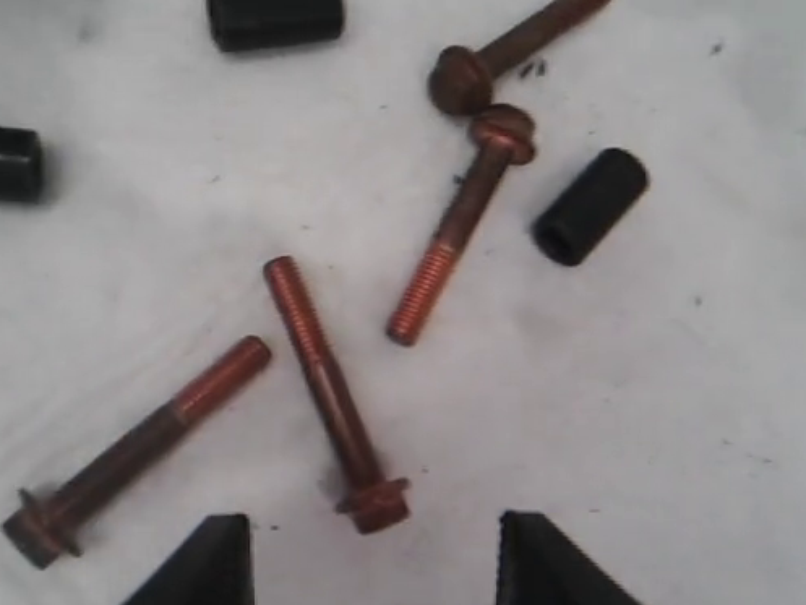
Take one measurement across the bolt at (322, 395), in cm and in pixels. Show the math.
True size: about 6.7 cm
Edge pixels: (272, 298), (389, 526)
Apparent size = sqrt((389 - 272)^2 + (526 - 298)^2) = 256 px
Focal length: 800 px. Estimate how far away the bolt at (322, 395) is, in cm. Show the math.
Depth = focal length * true size / apparent size = 800 * 6.7 / 256 = 20.9 cm
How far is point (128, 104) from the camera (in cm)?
20.8
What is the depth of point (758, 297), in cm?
25.7
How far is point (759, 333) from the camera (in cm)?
25.6
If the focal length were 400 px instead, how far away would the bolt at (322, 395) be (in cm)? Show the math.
Depth = focal length * true size / apparent size = 400 * 6.7 / 256 = 10.5 cm
